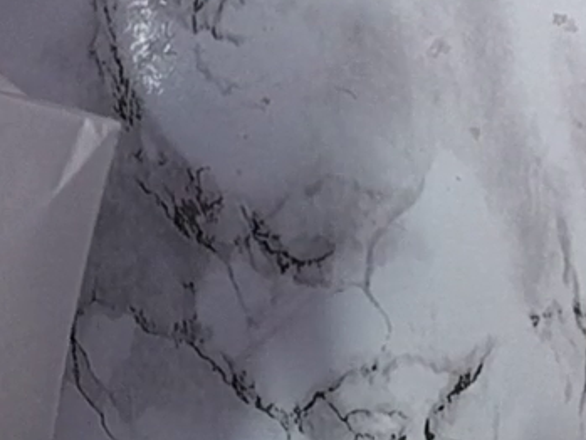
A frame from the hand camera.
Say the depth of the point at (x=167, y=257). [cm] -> Somewhere near 13.3 cm.
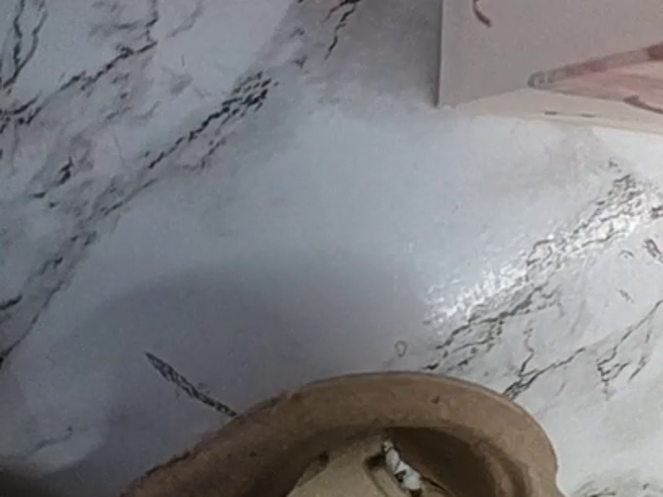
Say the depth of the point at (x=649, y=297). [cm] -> Somewhere near 13.3 cm.
